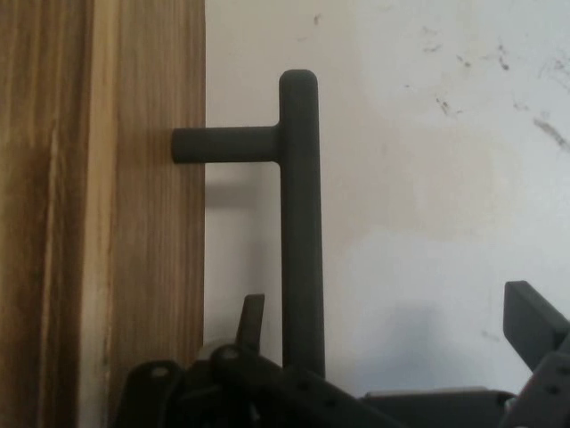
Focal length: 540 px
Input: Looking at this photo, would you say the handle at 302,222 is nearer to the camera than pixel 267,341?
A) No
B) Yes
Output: B
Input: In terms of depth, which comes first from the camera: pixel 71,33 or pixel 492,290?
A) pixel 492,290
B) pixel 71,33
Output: B
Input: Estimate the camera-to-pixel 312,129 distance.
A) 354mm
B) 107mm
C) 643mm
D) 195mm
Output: D
